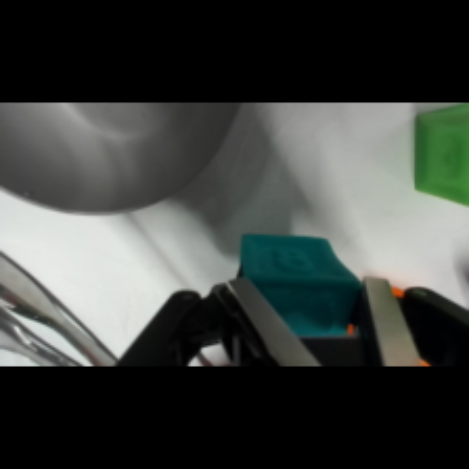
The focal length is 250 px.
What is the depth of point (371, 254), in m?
0.223
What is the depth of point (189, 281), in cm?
23.2
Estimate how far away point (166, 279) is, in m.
0.231
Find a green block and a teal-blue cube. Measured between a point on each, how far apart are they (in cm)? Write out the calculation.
Green block: pixel (442, 137), depth ≈ 16.4 cm
Teal-blue cube: pixel (304, 279), depth ≈ 11.6 cm
Gap across the image ≈ 13.3 cm
Depth gap = 16.4 − 11.6 = 4.8 cm
Straight-line distance = √(gap across the image² + depth gap²) = √(13.3² + 4.8²) = 14.1 cm
